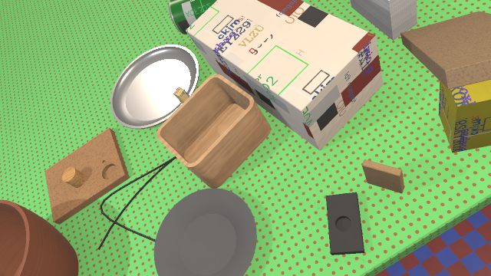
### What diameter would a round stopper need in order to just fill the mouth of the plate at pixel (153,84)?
~0.160m

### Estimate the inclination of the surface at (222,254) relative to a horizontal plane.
~0 degrees

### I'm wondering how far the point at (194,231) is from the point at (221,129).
~0.154m

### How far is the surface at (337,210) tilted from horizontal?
~0 degrees

